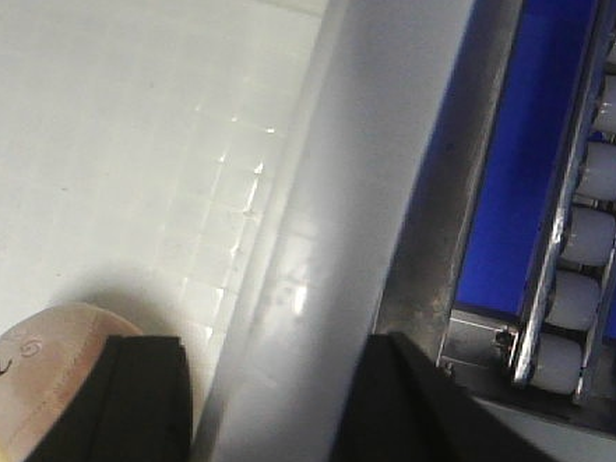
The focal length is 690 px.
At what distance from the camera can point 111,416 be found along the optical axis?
0.295 feet

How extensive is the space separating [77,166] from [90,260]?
0.149ft

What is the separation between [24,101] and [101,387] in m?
0.266

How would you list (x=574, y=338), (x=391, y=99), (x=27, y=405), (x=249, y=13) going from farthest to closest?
1. (x=574, y=338)
2. (x=249, y=13)
3. (x=27, y=405)
4. (x=391, y=99)

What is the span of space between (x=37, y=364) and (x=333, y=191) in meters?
0.219

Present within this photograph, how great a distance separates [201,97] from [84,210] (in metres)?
0.078

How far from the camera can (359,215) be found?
0.278ft

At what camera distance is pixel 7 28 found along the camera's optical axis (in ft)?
1.070

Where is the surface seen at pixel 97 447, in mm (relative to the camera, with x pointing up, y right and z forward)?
(-26, -26, 83)

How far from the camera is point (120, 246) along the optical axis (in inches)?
12.51

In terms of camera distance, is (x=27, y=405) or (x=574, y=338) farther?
(x=574, y=338)

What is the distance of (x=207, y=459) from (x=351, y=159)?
0.135 feet

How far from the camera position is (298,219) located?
0.277 feet

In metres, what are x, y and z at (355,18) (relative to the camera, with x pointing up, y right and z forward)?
(0.025, 0.006, 0.082)

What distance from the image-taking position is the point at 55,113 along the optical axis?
322 millimetres

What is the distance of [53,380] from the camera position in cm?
26.0

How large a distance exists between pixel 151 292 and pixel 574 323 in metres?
0.218

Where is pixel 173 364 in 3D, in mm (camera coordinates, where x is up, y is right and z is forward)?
(-20, -20, 104)

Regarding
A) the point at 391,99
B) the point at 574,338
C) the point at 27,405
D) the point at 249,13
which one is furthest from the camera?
the point at 574,338

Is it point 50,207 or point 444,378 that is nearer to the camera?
point 444,378

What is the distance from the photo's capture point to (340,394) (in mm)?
88

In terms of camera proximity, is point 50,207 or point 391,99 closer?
point 391,99

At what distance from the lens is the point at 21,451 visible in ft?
0.833
